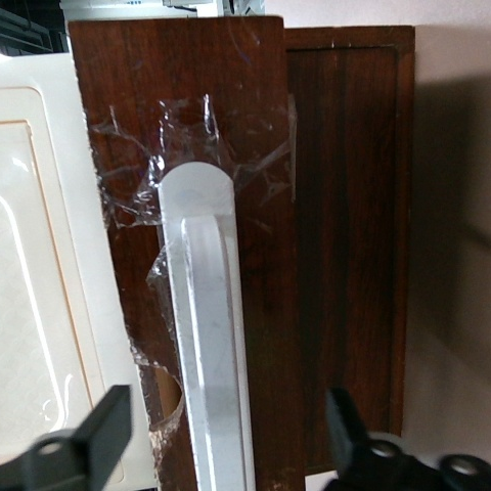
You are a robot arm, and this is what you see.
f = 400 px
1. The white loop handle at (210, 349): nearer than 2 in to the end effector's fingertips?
Yes
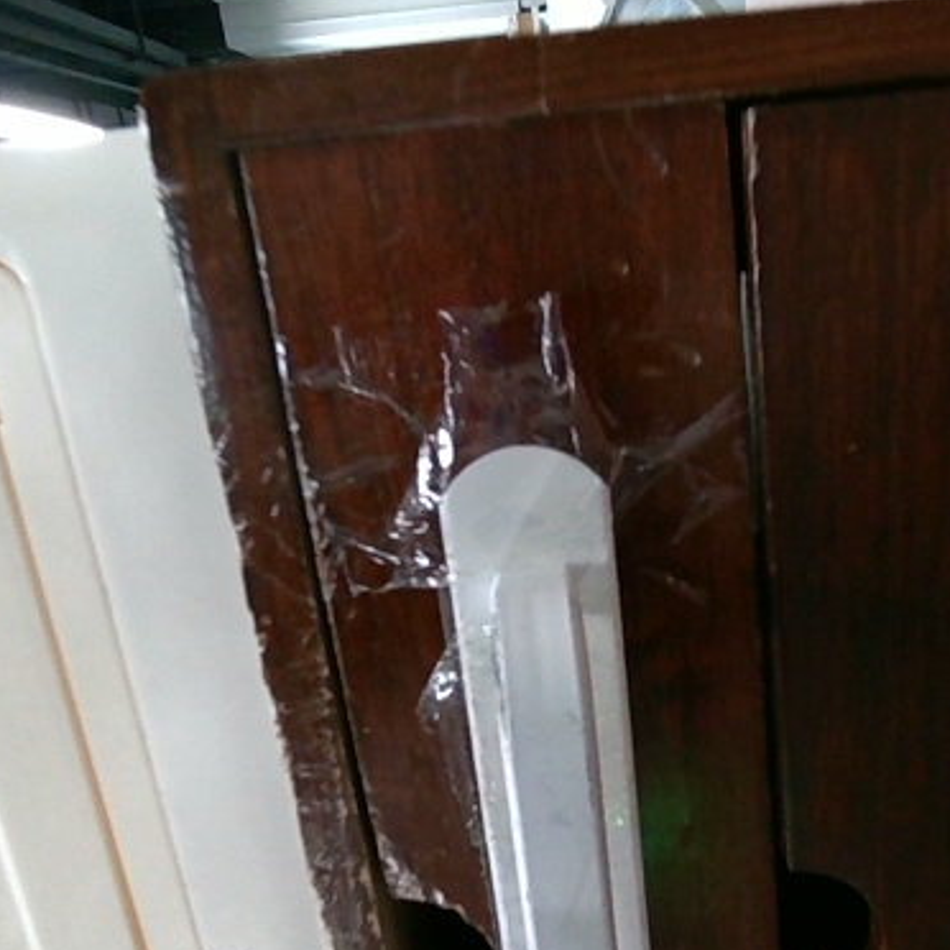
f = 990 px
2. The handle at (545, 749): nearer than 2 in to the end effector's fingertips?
Yes
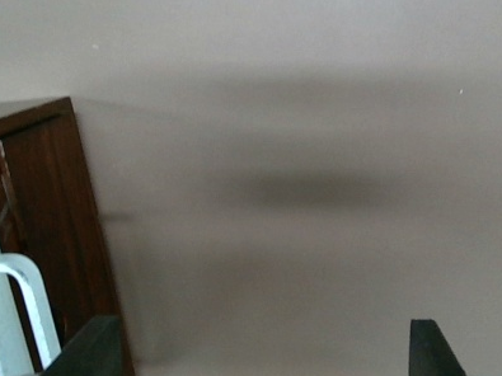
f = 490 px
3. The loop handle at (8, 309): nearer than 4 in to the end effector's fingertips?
No
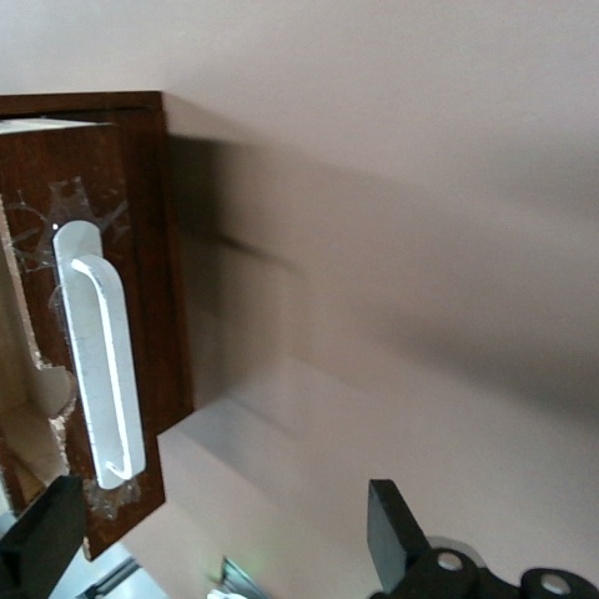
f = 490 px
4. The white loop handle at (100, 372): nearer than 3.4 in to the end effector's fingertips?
No
